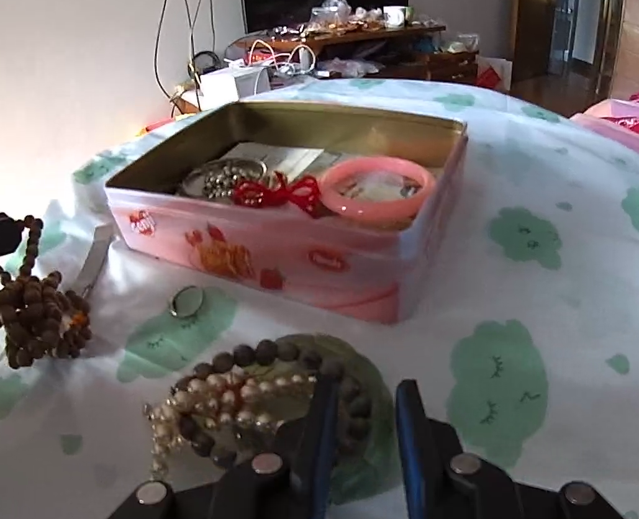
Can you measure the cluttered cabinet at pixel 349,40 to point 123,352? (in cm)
136.5 centimetres
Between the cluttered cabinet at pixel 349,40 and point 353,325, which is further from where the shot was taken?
the cluttered cabinet at pixel 349,40
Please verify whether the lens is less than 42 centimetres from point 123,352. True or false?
true
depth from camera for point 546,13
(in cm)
251.1 centimetres
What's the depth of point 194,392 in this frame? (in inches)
4.6 inches
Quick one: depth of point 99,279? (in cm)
21.4 centimetres
